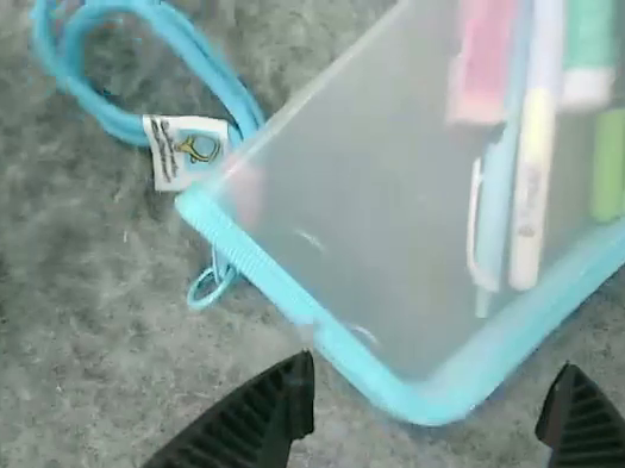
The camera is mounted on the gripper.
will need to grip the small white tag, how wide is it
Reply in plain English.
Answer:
2.7 cm, roughly.
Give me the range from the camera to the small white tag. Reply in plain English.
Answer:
Around 20.1 cm.
